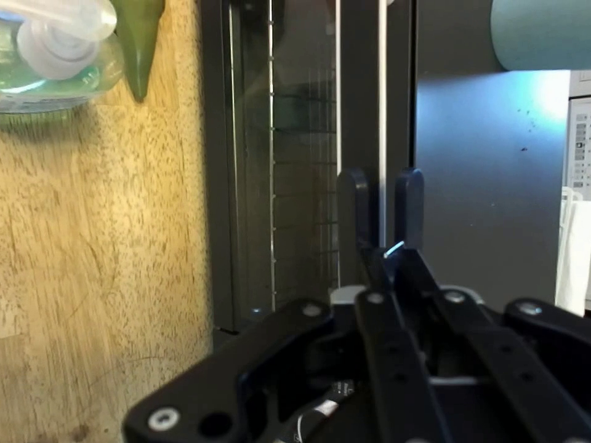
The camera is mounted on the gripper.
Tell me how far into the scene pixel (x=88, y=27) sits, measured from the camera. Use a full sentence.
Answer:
As far as I can tell, pixel (x=88, y=27) is 187 millimetres from the camera.
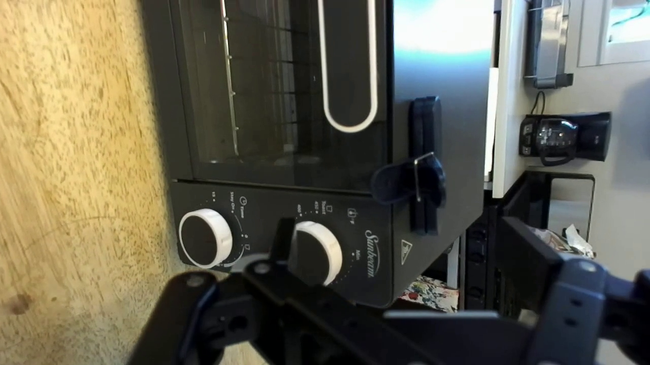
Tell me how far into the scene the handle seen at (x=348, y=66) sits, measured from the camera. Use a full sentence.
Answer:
As far as I can tell, the handle seen at (x=348, y=66) is 165 millimetres from the camera.
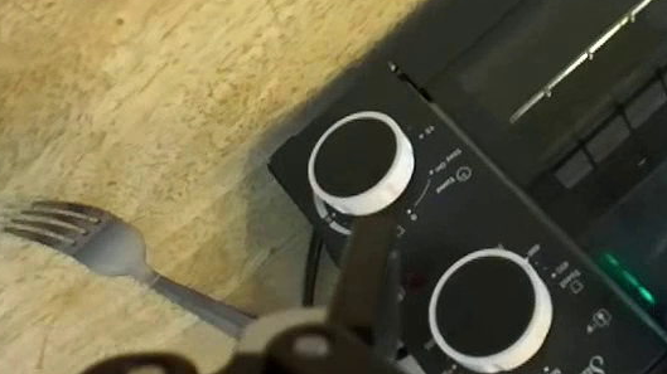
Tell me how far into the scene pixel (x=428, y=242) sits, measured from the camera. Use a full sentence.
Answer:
As far as I can tell, pixel (x=428, y=242) is 356 millimetres from the camera.
